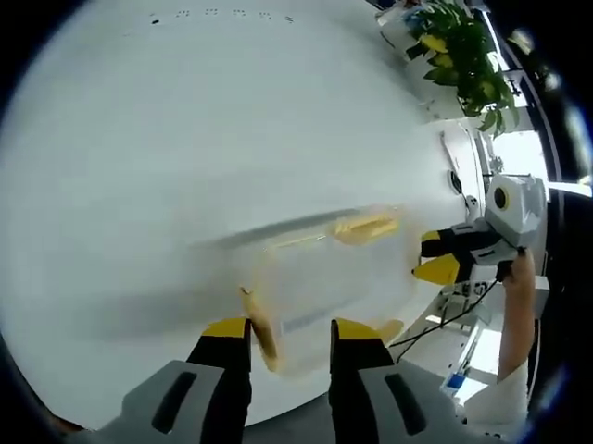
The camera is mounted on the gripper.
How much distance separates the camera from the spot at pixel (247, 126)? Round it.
16 centimetres.
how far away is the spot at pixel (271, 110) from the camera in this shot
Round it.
17 centimetres.
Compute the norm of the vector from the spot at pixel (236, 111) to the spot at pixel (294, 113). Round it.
6 centimetres.
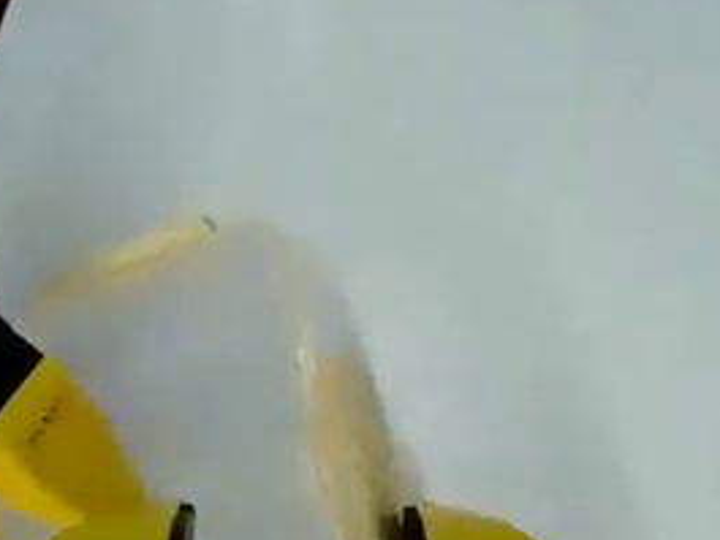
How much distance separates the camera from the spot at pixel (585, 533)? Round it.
16 centimetres.
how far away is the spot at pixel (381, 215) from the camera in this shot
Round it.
24 centimetres.
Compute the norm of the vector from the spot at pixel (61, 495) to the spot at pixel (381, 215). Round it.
18 centimetres.
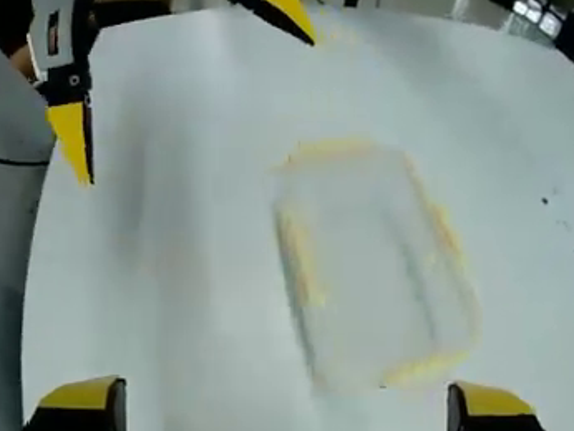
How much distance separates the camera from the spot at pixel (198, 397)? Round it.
22 centimetres.
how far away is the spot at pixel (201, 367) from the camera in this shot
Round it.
24 centimetres.
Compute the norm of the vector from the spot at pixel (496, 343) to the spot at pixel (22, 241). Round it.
47 centimetres.
